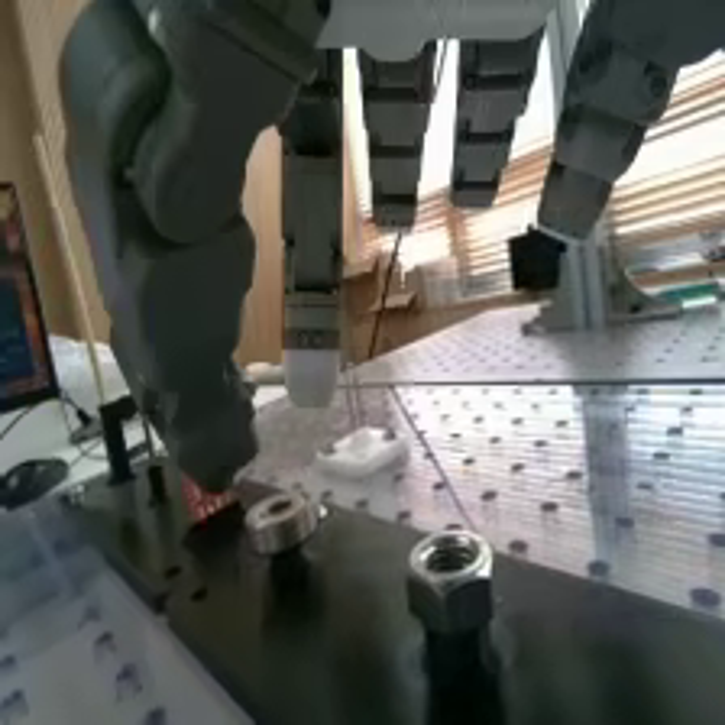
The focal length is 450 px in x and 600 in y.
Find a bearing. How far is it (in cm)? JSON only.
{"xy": [279, 522], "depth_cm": 14.0}
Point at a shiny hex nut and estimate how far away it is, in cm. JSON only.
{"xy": [451, 577], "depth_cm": 9.2}
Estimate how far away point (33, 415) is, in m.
0.927
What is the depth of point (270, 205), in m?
3.128
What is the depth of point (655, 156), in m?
2.038
